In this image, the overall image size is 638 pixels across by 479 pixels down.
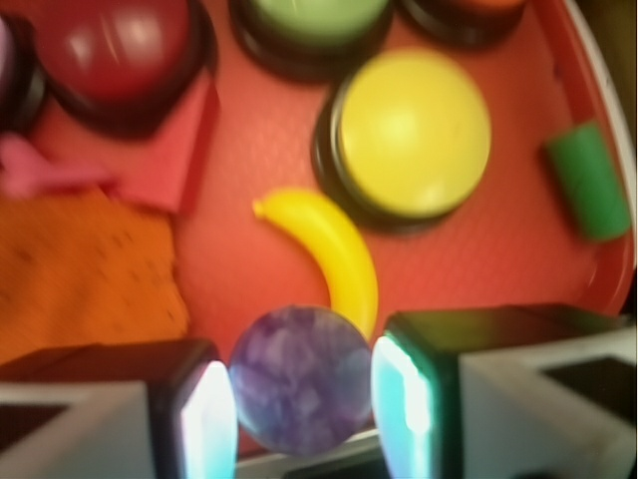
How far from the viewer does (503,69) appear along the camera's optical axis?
186mm

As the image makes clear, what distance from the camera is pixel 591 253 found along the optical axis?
0.618 feet

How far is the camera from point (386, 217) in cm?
15.5

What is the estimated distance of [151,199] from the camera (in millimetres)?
141

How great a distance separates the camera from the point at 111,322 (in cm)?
12.4

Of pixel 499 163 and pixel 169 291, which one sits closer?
pixel 169 291

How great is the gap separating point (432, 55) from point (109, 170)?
0.605 feet

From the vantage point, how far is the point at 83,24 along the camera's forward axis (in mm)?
130

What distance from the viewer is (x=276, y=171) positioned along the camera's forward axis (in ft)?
0.555

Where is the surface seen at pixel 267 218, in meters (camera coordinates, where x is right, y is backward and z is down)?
(-0.018, -0.164, -0.013)

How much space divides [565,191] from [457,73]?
9.9 centimetres

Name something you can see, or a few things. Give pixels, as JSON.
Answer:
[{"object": "small purple marbled ball", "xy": [300, 379]}]

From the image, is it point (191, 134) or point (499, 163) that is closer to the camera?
point (191, 134)

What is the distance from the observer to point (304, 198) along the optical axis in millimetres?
160

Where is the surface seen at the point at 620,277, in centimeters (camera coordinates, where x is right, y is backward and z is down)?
(19.1, -17.9, 2.0)

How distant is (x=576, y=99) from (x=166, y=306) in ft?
0.854

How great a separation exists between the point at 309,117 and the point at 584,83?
17.2 cm
